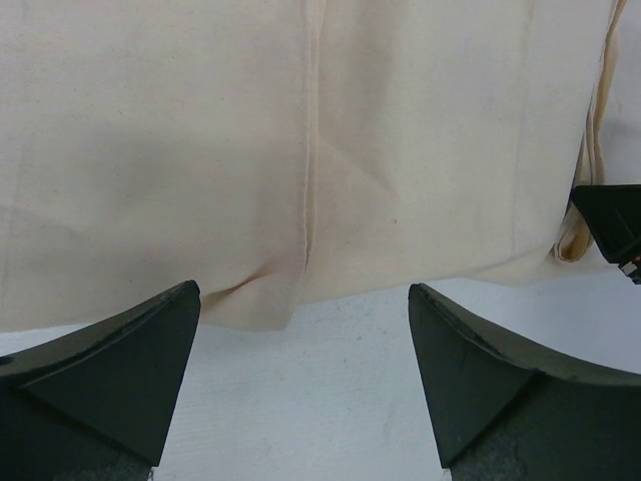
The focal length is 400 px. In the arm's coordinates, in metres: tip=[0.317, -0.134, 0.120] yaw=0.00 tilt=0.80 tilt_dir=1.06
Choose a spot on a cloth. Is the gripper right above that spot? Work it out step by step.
Cloth: at (252, 149)
Spot straight below the gripper: (236, 241)
Error right in the image ≈ 0.011 m
Error up in the image ≈ 0.055 m
Image right, in the arm's axes = (cos(yaw), sin(yaw)) = (cos(0.00), sin(0.00)) = (1.000, 0.000)
Image up, in the arm's axes = (-sin(yaw), cos(yaw)) = (0.000, 1.000)
Move = error right × image right + error up × image up = 0.011 × (1.000, 0.000) + 0.055 × (0.000, 1.000) = (0.011, 0.055) m
Goal = tip + move = (0.317, -0.134) + (0.011, 0.055) = (0.328, -0.079) m
Distance to move = √(0.011² + 0.055²) = 0.056 m
Lined up (within 0.02 m)? 0.056 ≥ 0.02, so no
